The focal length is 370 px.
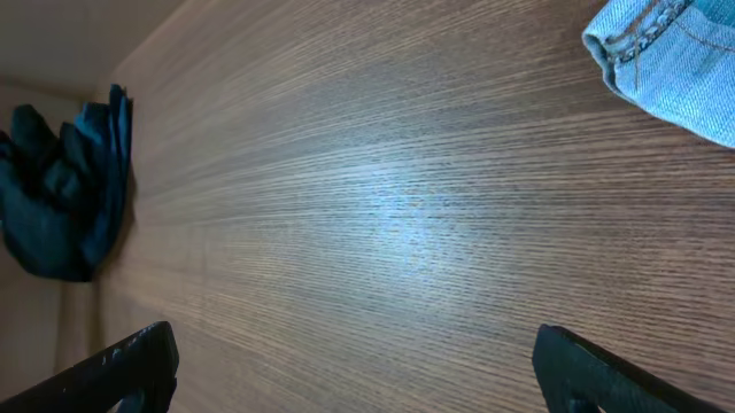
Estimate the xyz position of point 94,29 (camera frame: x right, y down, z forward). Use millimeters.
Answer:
(-392, -257, 536)

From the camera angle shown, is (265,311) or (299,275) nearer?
(299,275)

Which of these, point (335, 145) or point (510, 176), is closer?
point (510, 176)

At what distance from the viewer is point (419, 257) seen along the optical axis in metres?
0.200

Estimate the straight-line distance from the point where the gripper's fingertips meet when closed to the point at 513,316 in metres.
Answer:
0.097

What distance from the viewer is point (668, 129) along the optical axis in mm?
134

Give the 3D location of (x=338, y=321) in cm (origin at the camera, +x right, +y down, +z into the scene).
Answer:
(-1.6, 7.4, 23.5)

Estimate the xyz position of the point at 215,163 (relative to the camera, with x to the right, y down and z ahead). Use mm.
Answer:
(-146, -41, 365)

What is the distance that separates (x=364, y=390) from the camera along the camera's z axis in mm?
216

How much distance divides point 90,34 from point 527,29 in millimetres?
640

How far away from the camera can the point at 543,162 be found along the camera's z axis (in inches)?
6.37

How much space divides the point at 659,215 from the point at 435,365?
118mm

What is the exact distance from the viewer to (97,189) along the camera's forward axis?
1.701 ft

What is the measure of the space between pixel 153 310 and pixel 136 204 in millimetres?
160

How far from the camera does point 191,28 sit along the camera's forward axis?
0.438 meters

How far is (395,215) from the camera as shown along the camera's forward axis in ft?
0.698

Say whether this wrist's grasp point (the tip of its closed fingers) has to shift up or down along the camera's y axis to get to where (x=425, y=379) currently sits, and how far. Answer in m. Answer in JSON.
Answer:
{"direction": "down", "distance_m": 0.054}

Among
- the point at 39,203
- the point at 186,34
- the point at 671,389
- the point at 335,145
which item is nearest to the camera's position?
the point at 671,389

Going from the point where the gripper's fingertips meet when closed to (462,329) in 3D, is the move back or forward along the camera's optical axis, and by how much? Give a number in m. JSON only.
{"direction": "forward", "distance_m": 0.085}

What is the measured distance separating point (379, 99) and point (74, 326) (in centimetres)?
76.3

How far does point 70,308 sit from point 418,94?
2.703ft

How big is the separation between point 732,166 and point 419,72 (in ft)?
0.462

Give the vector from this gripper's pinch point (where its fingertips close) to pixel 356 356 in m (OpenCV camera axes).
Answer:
(-0.004, 0.056, 0.128)

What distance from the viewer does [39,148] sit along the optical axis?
540mm

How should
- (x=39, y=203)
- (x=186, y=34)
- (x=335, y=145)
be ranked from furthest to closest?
1. (x=39, y=203)
2. (x=186, y=34)
3. (x=335, y=145)

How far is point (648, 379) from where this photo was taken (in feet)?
0.216

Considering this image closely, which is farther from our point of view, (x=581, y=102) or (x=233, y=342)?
(x=233, y=342)
